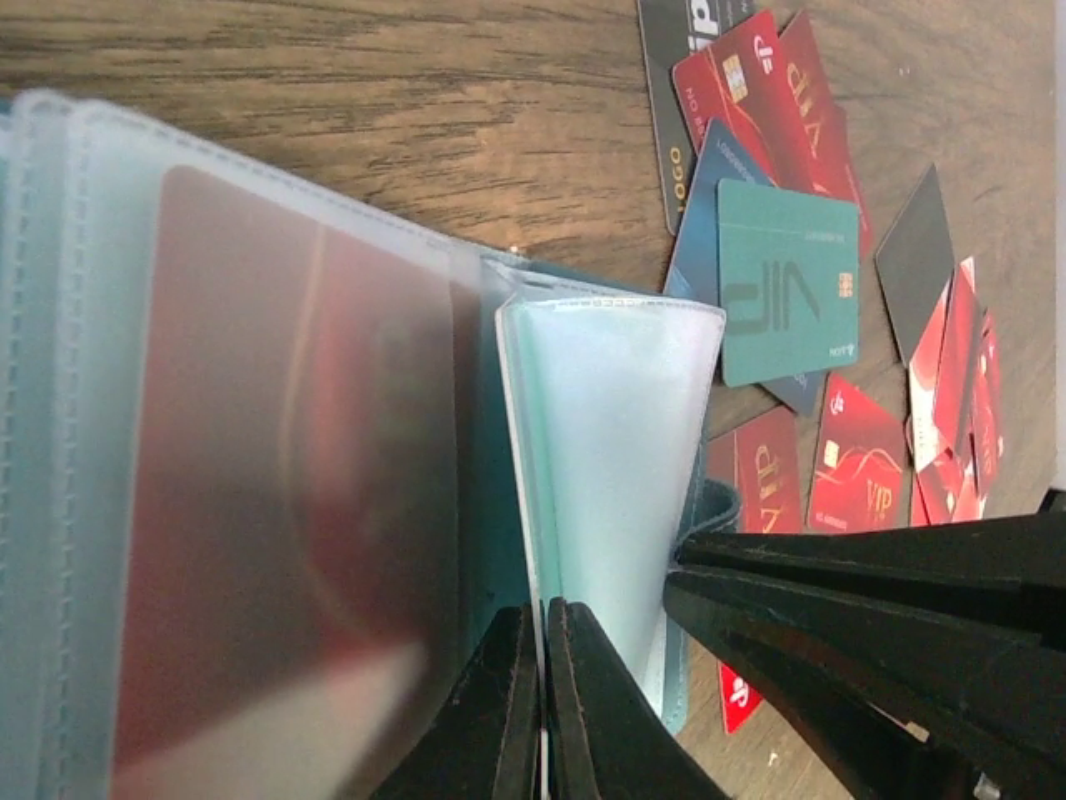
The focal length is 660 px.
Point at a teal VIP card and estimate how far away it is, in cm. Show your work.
Location: (787, 242)
Endpoints: (787, 191), (791, 374)
Size in pixels = sqrt((791 - 787)^2 + (374 - 191)^2) = 183 px
True size ≈ 5.4 cm
Distance from the camera = focal length * true size / size in pixels = 660 * 5.4 / 183 = 19.5 cm
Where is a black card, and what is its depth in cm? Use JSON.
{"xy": [678, 29], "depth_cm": 15.5}
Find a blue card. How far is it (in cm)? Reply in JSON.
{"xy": [723, 159], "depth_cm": 16.8}
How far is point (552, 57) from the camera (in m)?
0.13
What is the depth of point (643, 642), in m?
0.14
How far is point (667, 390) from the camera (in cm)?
13.6
